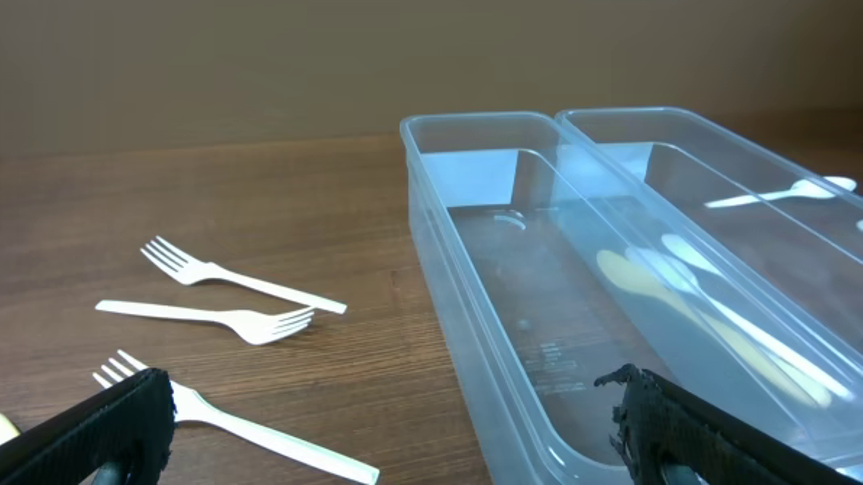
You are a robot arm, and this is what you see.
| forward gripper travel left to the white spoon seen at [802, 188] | 23.0 cm |
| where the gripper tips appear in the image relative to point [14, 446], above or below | above |
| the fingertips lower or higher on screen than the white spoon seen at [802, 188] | lower |
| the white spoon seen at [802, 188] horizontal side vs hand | right |
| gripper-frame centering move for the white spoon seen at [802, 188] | 27.7 cm to the right, 4.6 cm down |
